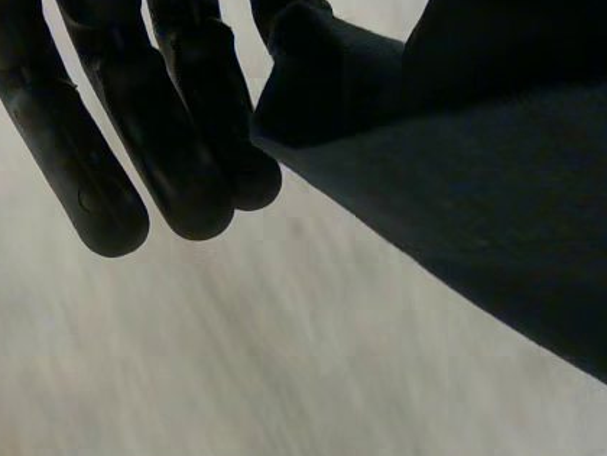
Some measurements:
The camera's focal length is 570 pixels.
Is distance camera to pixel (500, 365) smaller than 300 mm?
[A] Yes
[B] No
B

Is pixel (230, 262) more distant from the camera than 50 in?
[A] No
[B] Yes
A

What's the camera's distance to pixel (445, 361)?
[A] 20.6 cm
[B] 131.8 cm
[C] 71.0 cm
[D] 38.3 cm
C

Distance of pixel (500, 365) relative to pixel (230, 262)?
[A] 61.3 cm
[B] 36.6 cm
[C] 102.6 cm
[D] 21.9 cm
B

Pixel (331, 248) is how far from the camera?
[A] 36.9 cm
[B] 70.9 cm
B

